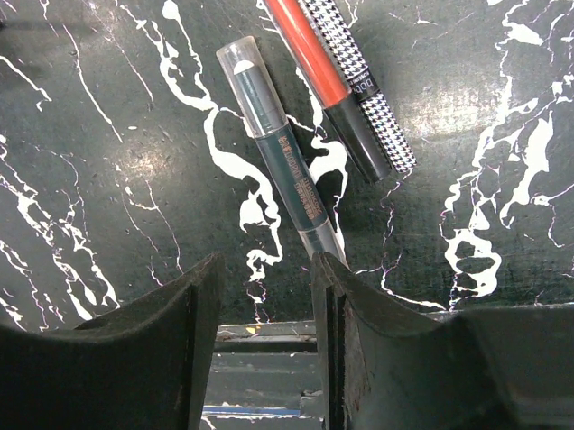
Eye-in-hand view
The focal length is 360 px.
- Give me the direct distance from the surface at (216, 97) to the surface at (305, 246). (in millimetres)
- Roughly 85 millimetres
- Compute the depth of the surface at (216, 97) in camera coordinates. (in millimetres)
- Roughly 160 millimetres
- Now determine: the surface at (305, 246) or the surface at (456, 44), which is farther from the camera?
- The surface at (305, 246)
